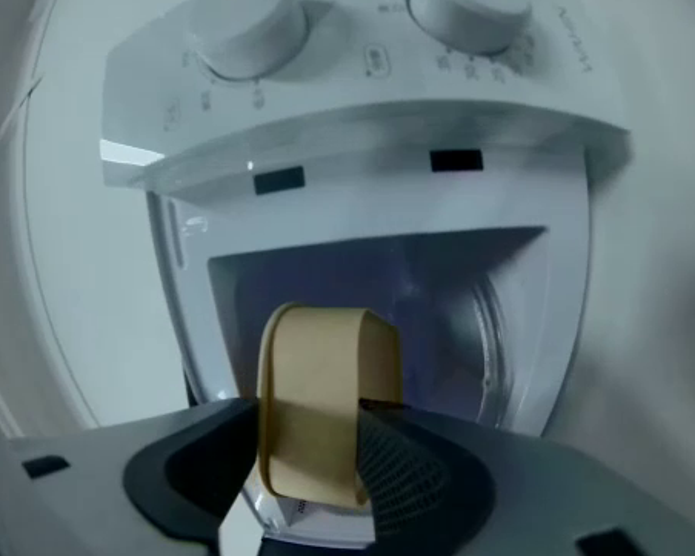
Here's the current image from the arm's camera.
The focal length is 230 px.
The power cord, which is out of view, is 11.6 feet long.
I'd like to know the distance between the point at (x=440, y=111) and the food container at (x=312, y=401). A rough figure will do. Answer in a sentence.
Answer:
The actual distance between the point at (x=440, y=111) and the food container at (x=312, y=401) is close to 13 centimetres.
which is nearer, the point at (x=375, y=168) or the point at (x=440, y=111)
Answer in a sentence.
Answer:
In the comparison between the point at (x=375, y=168) and the point at (x=440, y=111), the closer to the camera is the point at (x=440, y=111).
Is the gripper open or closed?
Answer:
The gripper is closed around a tan container.
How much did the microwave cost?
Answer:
I can't tell its price from the photo.
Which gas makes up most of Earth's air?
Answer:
Nitrogen
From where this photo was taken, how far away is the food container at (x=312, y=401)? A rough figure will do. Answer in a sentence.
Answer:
Measured from the camera, the food container at (x=312, y=401) is 9 centimetres away.
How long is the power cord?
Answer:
The power cord is 11.6 feet long.
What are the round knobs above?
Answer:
The microwave's opening
